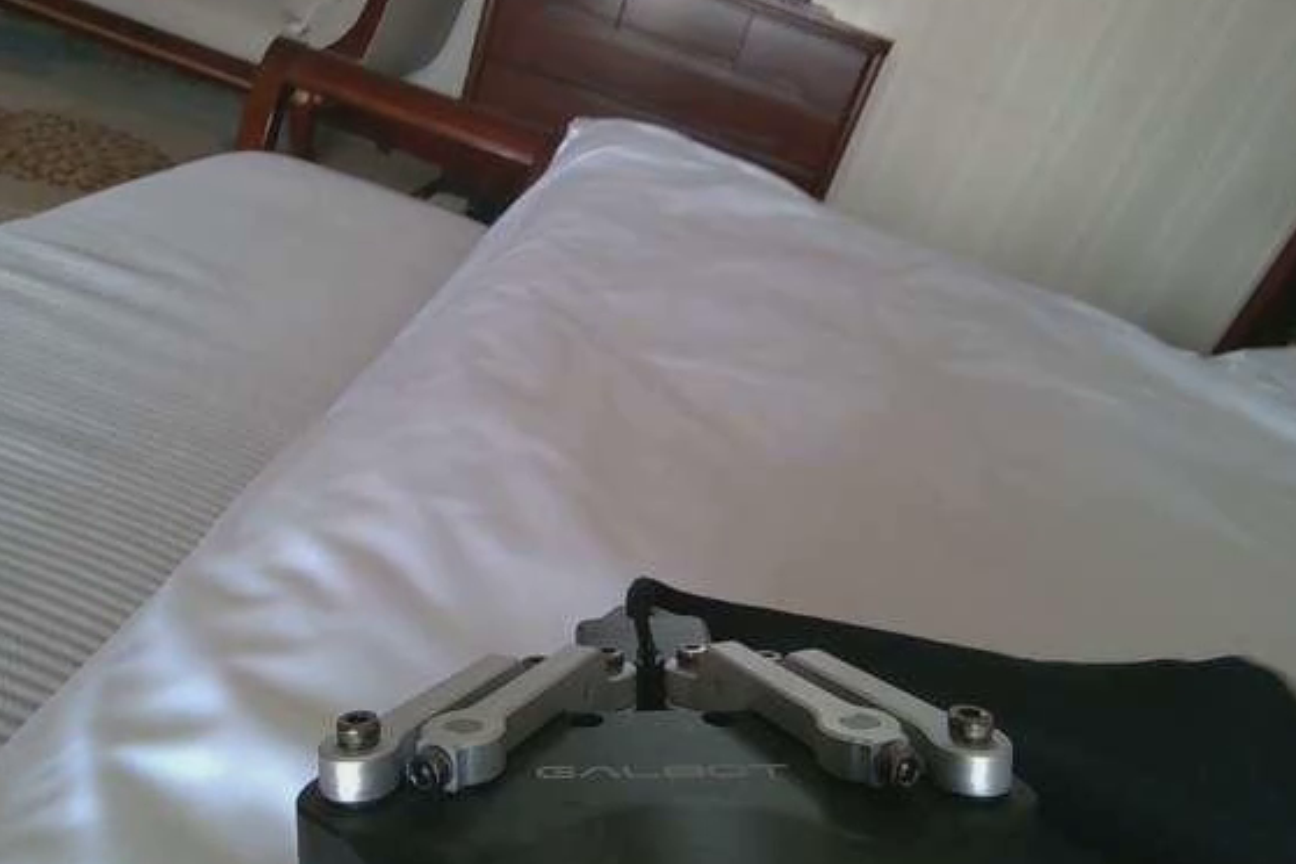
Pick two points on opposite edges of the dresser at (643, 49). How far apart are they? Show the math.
True size: about 109.6 cm
Edges: (485, 7), (862, 108)
Size in the image = sqrt((862 - 485)^2 + (108 - 7)^2) = 390 px
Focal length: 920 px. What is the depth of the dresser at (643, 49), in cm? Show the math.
Depth = focal length * true size / size in the image = 920 * 109.6 / 390 = 258.5 cm
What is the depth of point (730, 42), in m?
2.526
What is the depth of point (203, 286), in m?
0.863
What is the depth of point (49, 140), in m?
2.235
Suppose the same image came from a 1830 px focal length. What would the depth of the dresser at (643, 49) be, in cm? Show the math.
Depth = focal length * true size / size in the image = 1830 * 109.6 / 390 = 514.3 cm
